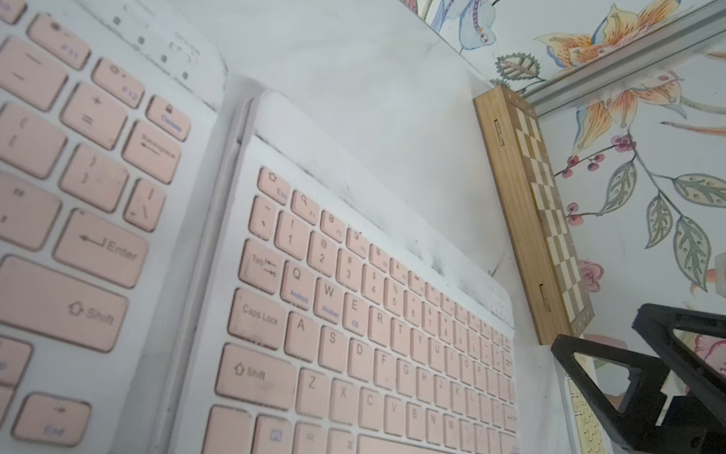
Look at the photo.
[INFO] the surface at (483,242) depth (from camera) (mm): 335
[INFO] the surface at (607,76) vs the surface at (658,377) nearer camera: surface at (658,377)
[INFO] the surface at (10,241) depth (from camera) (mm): 78
